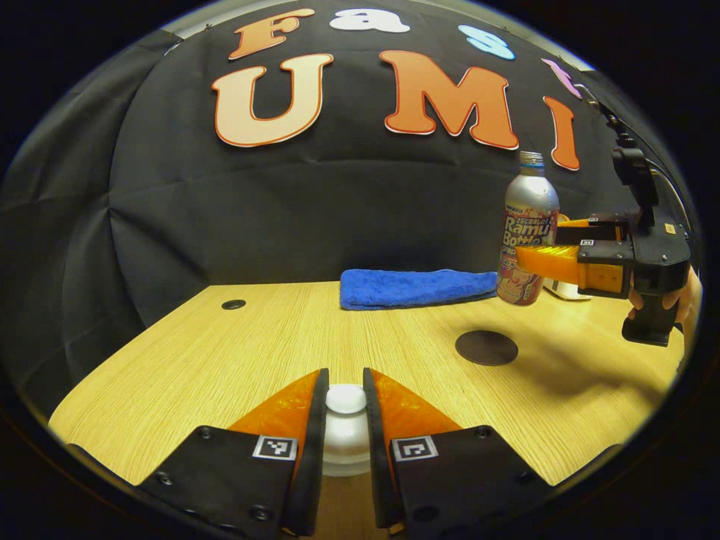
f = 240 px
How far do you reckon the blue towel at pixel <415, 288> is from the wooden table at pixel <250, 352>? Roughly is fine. 0.33 m
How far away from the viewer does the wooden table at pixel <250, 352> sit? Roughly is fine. 0.30 m
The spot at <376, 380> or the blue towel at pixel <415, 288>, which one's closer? The spot at <376, 380>
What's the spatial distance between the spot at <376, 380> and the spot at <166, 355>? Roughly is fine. 0.32 m
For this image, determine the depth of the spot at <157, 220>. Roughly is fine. 0.44 m
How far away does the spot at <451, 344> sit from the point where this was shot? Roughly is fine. 0.30 m
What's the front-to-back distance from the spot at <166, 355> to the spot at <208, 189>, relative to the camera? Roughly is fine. 0.23 m
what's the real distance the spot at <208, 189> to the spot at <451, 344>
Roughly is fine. 0.63 m
